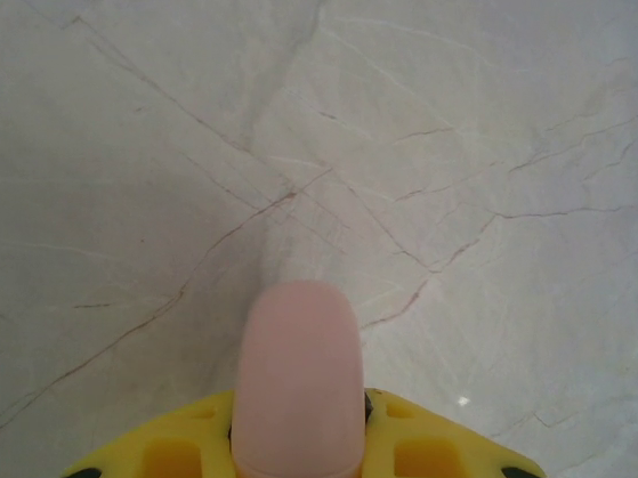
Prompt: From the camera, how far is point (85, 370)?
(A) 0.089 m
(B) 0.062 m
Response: (A)

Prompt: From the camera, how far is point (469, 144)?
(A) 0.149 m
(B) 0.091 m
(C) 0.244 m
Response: (A)

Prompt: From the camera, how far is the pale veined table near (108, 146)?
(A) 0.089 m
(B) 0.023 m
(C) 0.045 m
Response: (A)

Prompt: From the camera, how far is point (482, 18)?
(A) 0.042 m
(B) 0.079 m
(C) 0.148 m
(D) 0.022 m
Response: (C)

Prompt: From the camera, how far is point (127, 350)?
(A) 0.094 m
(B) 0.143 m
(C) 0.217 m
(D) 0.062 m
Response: (A)

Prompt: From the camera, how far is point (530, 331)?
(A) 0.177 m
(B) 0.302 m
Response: (A)

